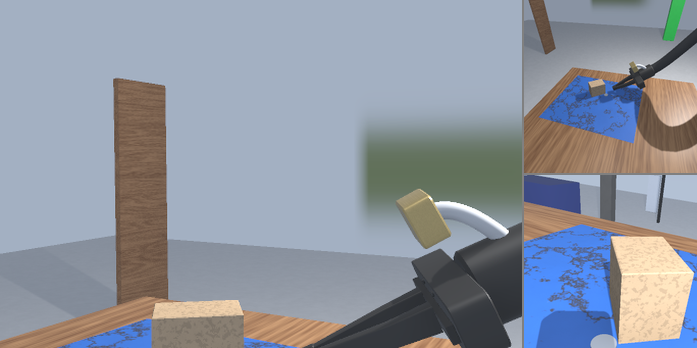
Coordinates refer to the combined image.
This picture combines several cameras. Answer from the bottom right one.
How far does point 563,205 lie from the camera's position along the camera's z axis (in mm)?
1819

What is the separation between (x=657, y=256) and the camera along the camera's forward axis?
0.17 meters

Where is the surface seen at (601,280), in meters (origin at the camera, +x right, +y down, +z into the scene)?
(-0.009, 0.022, 0.260)

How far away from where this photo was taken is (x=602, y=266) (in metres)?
0.29

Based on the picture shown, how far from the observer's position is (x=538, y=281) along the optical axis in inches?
10.06

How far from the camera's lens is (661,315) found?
0.16 m

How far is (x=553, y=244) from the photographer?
35.4 cm

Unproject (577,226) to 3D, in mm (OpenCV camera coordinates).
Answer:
(-60, -64, 441)

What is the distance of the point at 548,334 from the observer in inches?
7.17

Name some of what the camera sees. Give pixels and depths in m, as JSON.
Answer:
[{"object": "coin", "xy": [603, 344], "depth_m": 0.169}, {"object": "box", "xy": [647, 289], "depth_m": 0.152}]

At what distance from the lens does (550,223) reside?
45.2 cm
